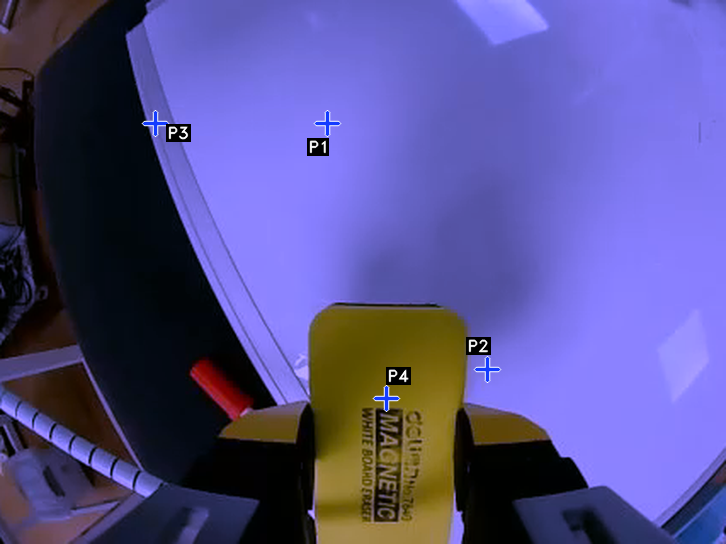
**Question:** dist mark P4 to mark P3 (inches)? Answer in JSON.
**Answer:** {"estimate_in": 8.4}

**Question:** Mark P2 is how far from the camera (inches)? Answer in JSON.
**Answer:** {"estimate_in": 6.8}

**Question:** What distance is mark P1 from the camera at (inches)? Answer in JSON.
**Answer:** {"estimate_in": 7.2}

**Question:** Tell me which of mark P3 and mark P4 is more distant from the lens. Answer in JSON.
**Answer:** {"estimate": "mark P3"}

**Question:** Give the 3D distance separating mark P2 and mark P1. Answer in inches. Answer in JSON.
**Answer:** {"estimate_in": 6.2}

